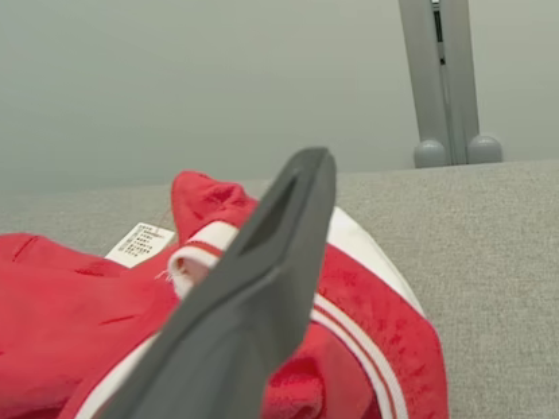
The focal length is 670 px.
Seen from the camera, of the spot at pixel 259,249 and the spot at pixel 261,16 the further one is the spot at pixel 261,16.
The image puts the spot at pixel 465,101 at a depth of 69.6 cm.
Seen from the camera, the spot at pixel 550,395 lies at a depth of 25.7 cm.
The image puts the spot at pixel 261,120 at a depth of 76.8 cm.
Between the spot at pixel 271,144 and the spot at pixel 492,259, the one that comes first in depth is the spot at pixel 492,259.
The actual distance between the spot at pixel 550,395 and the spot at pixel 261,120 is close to 55.4 cm.
